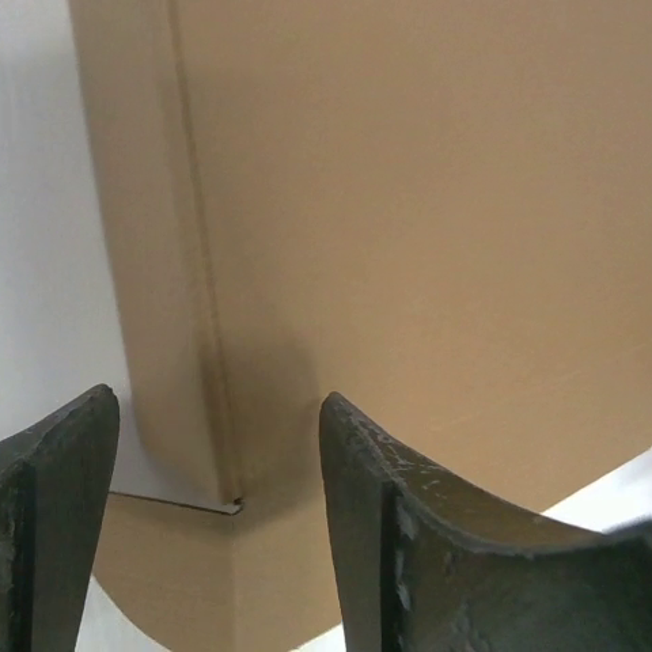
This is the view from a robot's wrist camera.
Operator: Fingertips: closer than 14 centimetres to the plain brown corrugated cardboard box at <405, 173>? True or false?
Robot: true
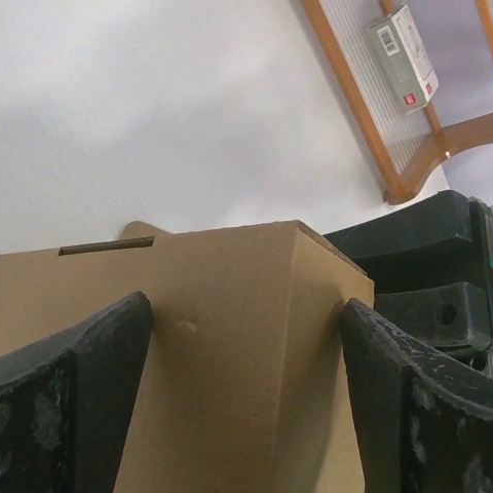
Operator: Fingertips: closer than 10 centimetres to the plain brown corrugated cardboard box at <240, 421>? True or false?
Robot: true
